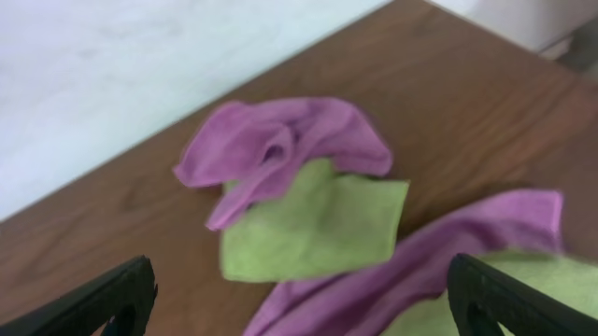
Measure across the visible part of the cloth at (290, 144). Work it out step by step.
Physical size ~ 22.9 cm
Endpoints: (180, 181), (365, 119)
Size in the image = sqrt((365 - 180)**2 + (181 - 119)**2) = 195 px
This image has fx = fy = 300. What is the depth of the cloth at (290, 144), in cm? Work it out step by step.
Distance from the camera = focal length * physical size / size in the image = 300 * 22.9 / 195 = 35.2 cm
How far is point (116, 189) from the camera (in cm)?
39.9
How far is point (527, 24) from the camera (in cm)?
75.1
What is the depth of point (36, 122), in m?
0.358
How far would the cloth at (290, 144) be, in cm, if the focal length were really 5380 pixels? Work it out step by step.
Distance from the camera = focal length * physical size / size in the image = 5380 * 22.9 / 195 = 631.8 cm
